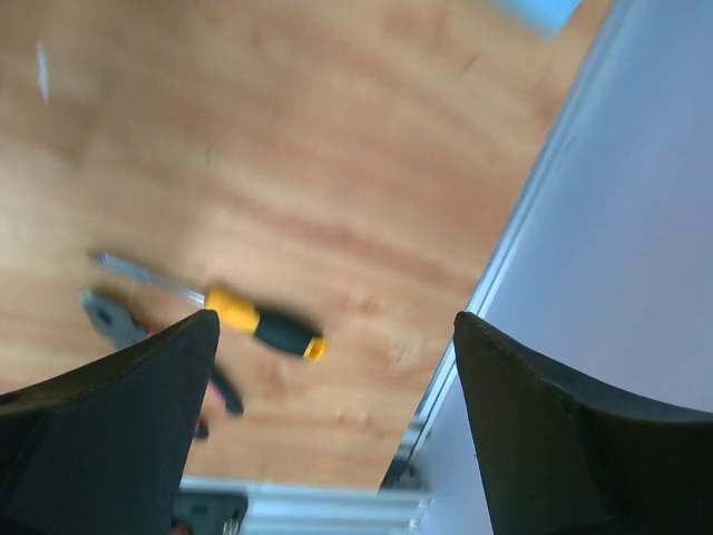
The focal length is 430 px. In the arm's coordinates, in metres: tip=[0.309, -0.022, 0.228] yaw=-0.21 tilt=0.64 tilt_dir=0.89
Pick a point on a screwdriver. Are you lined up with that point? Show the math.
Screwdriver: pixel (273, 328)
Spot straight below the gripper: (257, 213)
Offset right in the picture ≈ 0.004 m
Offset up in the picture ≈ -0.087 m
Picture right, in the arm's axes = (cos(yaw), sin(yaw)) = (cos(-0.21), sin(-0.21)) = (0.978, -0.208)
Picture up, in the arm's axes = (-sin(yaw), cos(yaw)) = (0.208, 0.978)
Move = offset right * picture right + offset up * picture up = 0.004 * (0.978, -0.208) + (-0.087) * (0.208, 0.978) = (-0.014, -0.086) m
Goal = tip + move = (0.309, -0.022) + (-0.014, -0.086) = (0.295, -0.108) m
Distance to move = sqrt((-0.014)^2 + (-0.086)^2) = 0.087 m
Lined up (within 0.02 m)? 0.087 >= 0.02, so no
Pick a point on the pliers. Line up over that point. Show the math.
Pliers: pixel (113, 320)
Spot straight below the gripper: (257, 213)
Offset right in the picture ≈ -0.111 m
Offset up in the picture ≈ -0.071 m
Picture right, in the arm's axes = (cos(yaw), sin(yaw)) = (cos(-0.21), sin(-0.21)) = (0.978, -0.208)
Picture up, in the arm's axes = (-sin(yaw), cos(yaw)) = (0.208, 0.978)
Move = offset right * picture right + offset up * picture up = -0.111 * (0.978, -0.208) + (-0.071) * (0.208, 0.978) = (-0.123, -0.046) m
Goal = tip + move = (0.309, -0.022) + (-0.123, -0.046) = (0.186, -0.068) m
Distance to move = sqrt((-0.123)^2 + (-0.046)^2) = 0.131 m
Lined up already (within 0.02 m)? 0.131 >= 0.02, so no
